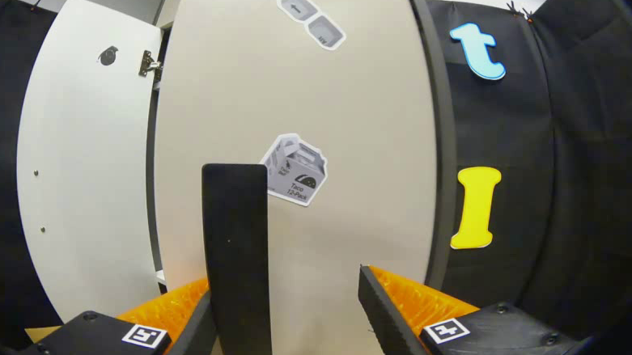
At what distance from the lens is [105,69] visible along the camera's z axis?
1.004 ft

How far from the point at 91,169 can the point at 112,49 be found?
0.838ft

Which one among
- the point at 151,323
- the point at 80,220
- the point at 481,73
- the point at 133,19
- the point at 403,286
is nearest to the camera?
the point at 151,323

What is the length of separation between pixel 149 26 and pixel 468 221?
1107 mm

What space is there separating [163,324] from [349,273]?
116 millimetres

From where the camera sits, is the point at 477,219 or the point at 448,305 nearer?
the point at 448,305

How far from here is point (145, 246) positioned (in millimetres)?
414

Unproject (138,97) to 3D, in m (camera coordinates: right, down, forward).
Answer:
(-0.339, -0.170, 0.392)

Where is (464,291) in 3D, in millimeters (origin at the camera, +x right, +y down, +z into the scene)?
(561, 489, 763)

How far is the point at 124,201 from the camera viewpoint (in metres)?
0.374

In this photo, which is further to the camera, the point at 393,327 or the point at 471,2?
the point at 471,2

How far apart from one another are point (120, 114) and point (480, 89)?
1.037 meters

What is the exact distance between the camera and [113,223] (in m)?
0.348

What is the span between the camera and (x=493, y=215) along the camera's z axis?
0.737m

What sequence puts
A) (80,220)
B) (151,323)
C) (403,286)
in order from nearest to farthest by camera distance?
(151,323) < (403,286) < (80,220)

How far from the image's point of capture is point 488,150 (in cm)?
74.0

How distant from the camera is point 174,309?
0.303ft

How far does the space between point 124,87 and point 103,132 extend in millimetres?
107

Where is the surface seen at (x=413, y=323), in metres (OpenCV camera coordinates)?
(0.041, 0.068, 0.084)

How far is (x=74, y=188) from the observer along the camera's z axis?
0.901ft

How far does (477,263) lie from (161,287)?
3.150 ft

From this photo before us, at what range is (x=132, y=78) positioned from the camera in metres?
0.370

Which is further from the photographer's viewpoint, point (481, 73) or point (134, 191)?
point (481, 73)
